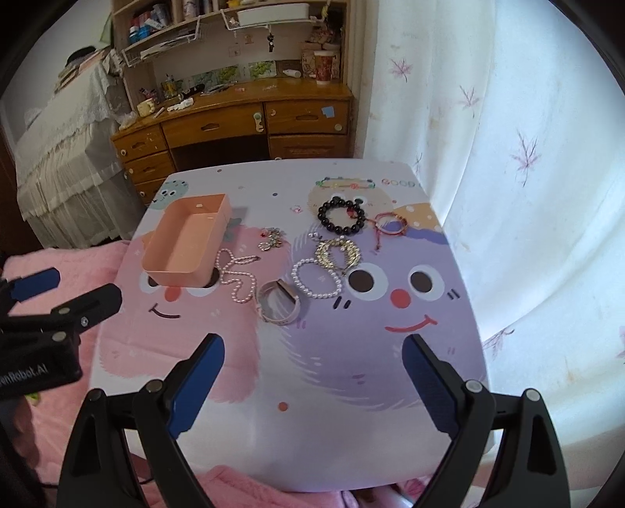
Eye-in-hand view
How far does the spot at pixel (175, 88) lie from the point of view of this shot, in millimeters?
956 millimeters.
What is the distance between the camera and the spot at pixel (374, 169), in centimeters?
53.2 centimeters.
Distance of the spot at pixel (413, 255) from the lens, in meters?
0.386 meters.
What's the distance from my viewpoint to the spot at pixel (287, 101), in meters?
0.747 meters.
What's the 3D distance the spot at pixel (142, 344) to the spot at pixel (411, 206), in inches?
22.1 inches.
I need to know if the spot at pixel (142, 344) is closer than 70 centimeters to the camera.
Yes.
